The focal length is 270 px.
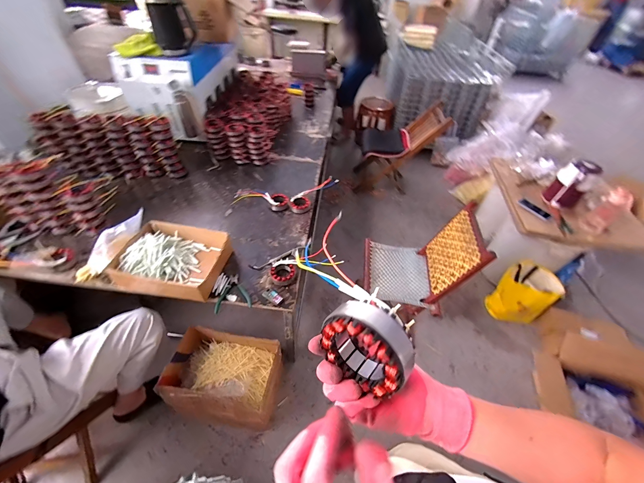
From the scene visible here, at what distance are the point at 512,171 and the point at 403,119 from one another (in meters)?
1.052

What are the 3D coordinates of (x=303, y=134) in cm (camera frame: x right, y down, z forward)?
(-11.7, -66.7, 169.4)

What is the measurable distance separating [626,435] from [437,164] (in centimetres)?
195.6

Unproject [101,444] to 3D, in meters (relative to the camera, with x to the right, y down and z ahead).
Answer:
(-0.852, 0.787, 1.052)

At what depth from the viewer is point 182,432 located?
3.604ft

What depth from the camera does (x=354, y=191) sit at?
7.265ft

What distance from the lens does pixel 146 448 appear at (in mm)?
1076

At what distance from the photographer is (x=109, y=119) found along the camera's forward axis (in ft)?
3.762

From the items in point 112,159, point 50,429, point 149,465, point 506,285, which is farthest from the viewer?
point 506,285

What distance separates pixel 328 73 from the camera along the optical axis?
93.05 inches

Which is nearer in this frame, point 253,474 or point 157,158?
point 253,474

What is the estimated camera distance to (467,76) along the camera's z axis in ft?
7.577

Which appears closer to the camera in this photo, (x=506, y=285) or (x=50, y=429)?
(x=50, y=429)

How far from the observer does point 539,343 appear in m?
1.348

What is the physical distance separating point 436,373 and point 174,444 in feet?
3.865

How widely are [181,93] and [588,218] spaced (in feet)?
6.551

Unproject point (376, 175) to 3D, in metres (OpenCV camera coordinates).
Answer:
(0.446, -0.546, 2.238)

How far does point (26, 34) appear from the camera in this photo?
1.413m

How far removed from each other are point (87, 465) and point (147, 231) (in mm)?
858

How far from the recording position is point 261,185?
1.347 meters

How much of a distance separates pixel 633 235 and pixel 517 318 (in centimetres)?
61.7

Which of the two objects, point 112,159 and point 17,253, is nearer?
point 17,253

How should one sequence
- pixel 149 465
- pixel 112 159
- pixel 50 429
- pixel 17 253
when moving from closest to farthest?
1. pixel 50 429
2. pixel 17 253
3. pixel 149 465
4. pixel 112 159
